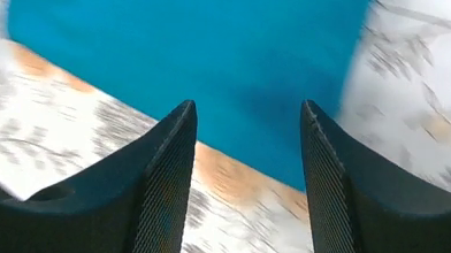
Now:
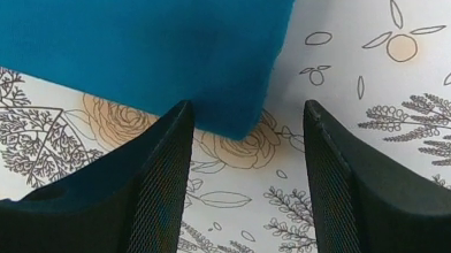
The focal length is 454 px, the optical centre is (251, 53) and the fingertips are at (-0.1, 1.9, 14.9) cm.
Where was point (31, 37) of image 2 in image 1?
[171, 96]
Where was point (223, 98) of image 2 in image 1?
[294, 154]
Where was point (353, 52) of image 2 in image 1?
[398, 127]
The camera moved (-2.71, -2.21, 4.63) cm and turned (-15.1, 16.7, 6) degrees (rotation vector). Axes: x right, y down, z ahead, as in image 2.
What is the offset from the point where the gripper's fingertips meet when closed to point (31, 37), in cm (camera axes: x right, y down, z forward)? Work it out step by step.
In image 1: (171, 96)
Lens distortion: small
Without the rotation = (171, 96) rotated by (15.1, -16.7, -6) degrees = (20, -10)
Parallax in y = -10 − 37 = -47 px
Pixels from centre = -10 − 53 = -63 px
Depth = (focal length × move down − pixels from centre × move ahead) ÷ parallax = (454 × (-2.21) − (-63) × 4.63) ÷ (-47) = (-1003.34 − (-291.69)) ÷ (-47) = -711.65 ÷ (-47) = 15.1 cm
Right of the camera = (x − centre x) × depth ÷ focal length = (31 − 251) × 15.1 ÷ 454 = -7.3 cm
Down from the camera = (y − centre y) × depth ÷ focal length = (37 − 53) × 15.1 ÷ 454 = -0.5 cm
From the fingertips = (right, down, depth) − fingertips = (-7.3, -0.5, 15.1) − (-0.1, 1.9, 14.9) = (-7.2, -2.4, 0.2) cm
Between the fingers? no
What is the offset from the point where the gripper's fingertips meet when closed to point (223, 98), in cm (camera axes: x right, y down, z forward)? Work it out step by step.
In image 1: (294, 154)
Lens distortion: small
Without the rotation = (294, 154) rotated by (15.1, -16.7, -6) degrees = (164, 35)
Parallax in y = 35 − 98 = -63 px
Pixels from centre = 35 − 53 = -18 px
Depth = (focal length × move down − pixels from centre × move ahead) ÷ parallax = (454 × (-2.21) − (-18) × 4.63) ÷ (-63) = (-1003.34 − (-83.34)) ÷ (-63) = -920 ÷ (-63) = 14.6 cm
Right of the camera = (x − centre x) × depth ÷ focal length = (223 − 251) × 14.6 ÷ 454 = -0.9 cm
Down from the camera = (y − centre y) × depth ÷ focal length = (98 − 53) × 14.6 ÷ 454 = 1.4 cm
From the fingertips = (right, down, depth) − fingertips = (-0.9, 1.4, 14.6) − (-0.1, 1.9, 14.9) = (-0.8, -0.5, -0.3) cm
Between the fingers? yes
